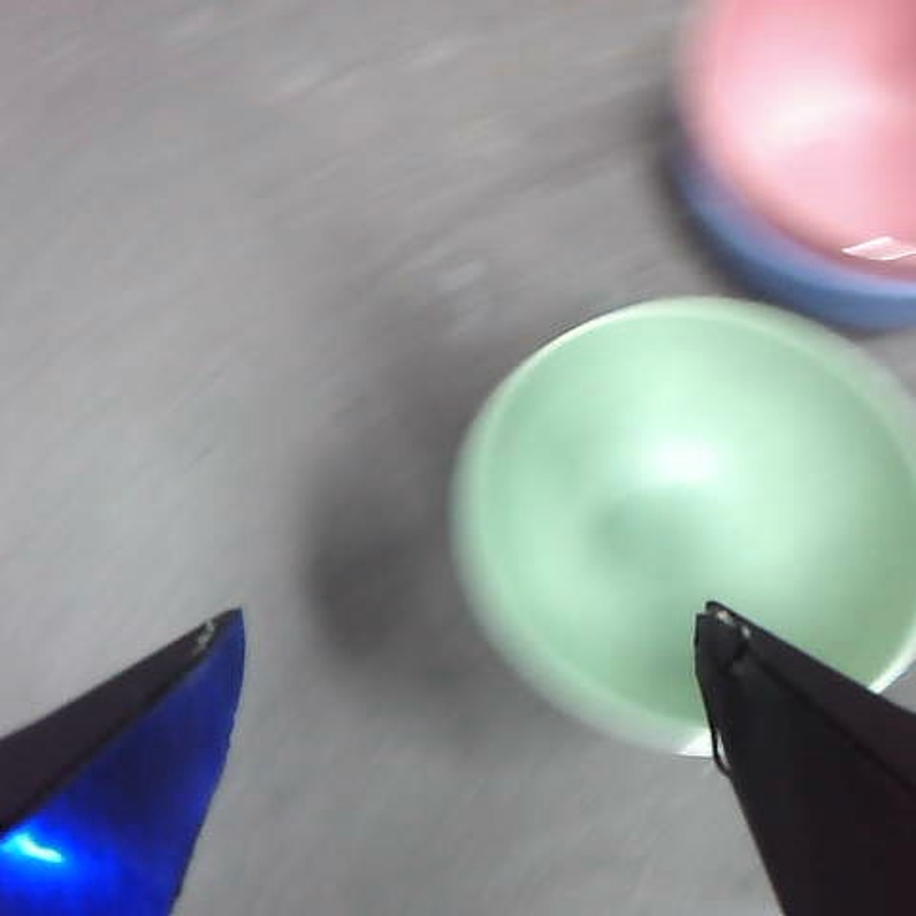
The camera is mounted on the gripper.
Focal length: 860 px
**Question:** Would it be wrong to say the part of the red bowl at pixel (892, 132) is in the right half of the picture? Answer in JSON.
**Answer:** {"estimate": "no"}

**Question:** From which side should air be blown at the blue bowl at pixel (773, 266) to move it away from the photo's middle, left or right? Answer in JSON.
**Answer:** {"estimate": "left"}

